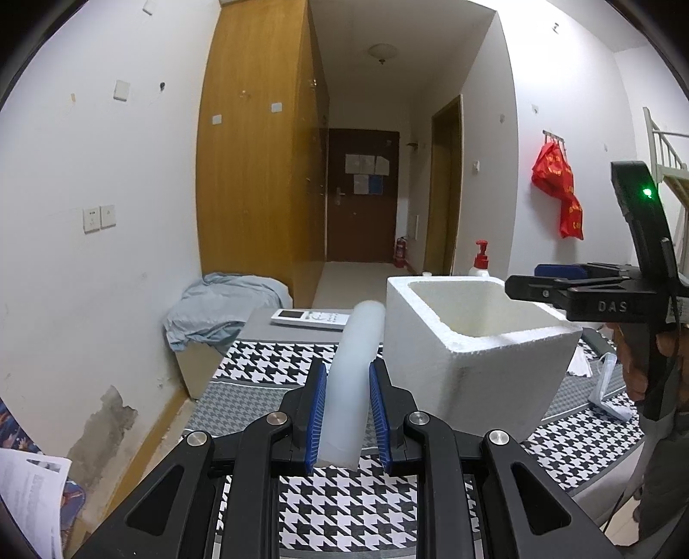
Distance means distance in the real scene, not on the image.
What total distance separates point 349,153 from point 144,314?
11.361 ft

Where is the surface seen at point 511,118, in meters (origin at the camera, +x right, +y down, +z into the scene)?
(0.981, -1.078, 1.071)

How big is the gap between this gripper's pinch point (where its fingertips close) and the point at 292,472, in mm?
69

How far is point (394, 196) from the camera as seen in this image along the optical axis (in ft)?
12.05

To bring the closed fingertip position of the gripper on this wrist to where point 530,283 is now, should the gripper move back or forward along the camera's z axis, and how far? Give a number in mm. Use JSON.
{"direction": "forward", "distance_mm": 29}

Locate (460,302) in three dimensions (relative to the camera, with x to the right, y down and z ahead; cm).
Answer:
(15.2, 0.5, 33.2)

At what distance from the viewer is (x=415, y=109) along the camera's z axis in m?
2.92

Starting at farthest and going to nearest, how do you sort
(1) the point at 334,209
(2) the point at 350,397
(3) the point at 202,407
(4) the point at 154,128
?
(1) the point at 334,209 → (4) the point at 154,128 → (3) the point at 202,407 → (2) the point at 350,397

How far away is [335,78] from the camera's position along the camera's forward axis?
2.43 metres

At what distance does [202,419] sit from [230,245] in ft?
4.31

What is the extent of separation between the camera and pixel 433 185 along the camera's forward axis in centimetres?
259.3

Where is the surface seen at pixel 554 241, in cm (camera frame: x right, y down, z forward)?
(132.2, -36.8, 127.5)

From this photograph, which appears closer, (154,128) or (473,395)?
(473,395)

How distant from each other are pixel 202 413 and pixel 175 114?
4.626ft

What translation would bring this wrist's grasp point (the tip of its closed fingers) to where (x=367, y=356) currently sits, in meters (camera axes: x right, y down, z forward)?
(0.011, -0.006, 0.001)

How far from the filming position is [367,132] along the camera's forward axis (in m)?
3.31

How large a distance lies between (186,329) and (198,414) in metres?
0.91

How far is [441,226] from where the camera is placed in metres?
2.72

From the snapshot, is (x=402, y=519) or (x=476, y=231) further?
(x=476, y=231)

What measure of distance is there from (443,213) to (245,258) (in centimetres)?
216.3

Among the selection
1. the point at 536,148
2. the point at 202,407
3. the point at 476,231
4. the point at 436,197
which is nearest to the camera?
the point at 202,407

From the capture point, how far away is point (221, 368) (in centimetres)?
39.0

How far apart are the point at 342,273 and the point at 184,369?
262.7cm

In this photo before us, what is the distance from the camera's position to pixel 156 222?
963 millimetres

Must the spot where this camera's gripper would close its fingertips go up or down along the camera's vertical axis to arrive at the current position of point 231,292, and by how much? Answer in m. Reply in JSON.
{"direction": "up", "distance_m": 0.069}

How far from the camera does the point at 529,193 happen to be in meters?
1.18

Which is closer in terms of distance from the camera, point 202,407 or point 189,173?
point 202,407
